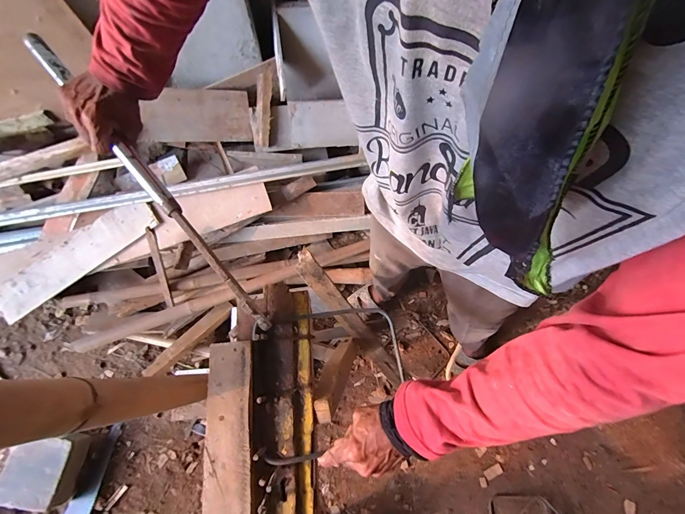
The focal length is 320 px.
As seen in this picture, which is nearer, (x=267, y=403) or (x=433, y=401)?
(x=433, y=401)

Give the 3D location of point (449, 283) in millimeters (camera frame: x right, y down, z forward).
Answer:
(230, 58, 679)

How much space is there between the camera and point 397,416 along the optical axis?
38.2cm

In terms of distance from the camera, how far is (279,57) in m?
1.20

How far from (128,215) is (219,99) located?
571 millimetres

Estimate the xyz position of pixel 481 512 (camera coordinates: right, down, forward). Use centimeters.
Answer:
(48.4, 89.4, 110.2)

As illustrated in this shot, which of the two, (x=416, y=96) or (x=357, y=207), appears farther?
(x=357, y=207)

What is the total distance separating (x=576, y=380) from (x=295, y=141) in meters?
1.27

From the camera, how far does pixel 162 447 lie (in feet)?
3.88

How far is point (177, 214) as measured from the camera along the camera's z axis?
0.46m

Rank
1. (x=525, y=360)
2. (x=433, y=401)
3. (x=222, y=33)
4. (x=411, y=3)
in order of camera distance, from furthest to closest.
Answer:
(x=222, y=33) > (x=433, y=401) > (x=525, y=360) > (x=411, y=3)

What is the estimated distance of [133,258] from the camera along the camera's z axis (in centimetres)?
124.8

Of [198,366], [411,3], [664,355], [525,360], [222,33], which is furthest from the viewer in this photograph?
[198,366]

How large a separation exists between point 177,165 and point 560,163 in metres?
1.49

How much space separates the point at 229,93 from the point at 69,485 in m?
1.55

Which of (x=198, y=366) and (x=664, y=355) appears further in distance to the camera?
(x=198, y=366)

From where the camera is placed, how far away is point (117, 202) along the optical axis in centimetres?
118.6

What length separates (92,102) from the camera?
434 mm

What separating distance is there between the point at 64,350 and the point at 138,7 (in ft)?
4.78

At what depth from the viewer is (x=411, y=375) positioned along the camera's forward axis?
126.9 centimetres

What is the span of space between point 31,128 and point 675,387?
207.1cm

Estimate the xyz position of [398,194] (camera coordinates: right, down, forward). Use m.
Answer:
(0.063, -0.070, 0.356)

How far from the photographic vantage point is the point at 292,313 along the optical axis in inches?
19.47
